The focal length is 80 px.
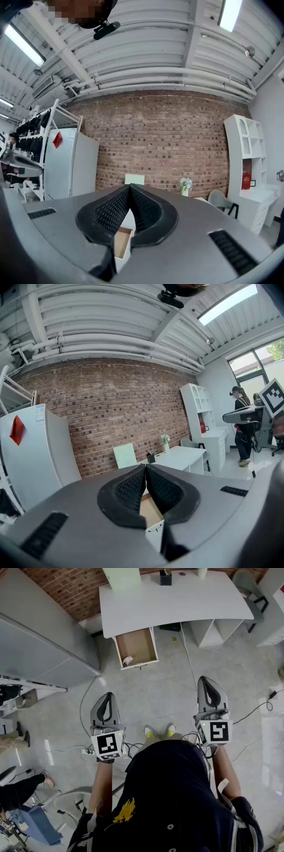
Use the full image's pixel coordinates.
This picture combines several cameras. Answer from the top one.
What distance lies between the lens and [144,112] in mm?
1300

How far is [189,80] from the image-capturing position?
1.057m

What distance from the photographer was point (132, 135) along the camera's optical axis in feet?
4.082

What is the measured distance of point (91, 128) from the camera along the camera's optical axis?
1.349 m

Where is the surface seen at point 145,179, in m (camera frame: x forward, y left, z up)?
(1.103, -0.063, -0.524)

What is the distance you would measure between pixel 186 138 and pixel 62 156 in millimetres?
1546

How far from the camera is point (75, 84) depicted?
111.3 centimetres

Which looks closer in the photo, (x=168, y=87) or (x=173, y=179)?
(x=173, y=179)

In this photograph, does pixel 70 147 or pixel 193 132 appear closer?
pixel 70 147

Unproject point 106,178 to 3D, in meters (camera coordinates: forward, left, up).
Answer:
(1.153, 0.538, -0.560)

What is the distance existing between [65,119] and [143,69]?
1526 millimetres

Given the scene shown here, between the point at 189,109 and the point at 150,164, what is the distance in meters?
1.054

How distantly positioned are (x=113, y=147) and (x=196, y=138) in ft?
4.093

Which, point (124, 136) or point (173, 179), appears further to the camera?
point (124, 136)

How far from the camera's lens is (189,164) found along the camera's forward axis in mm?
1087

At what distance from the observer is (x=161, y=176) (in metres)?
1.094

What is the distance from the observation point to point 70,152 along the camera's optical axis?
65.1 cm
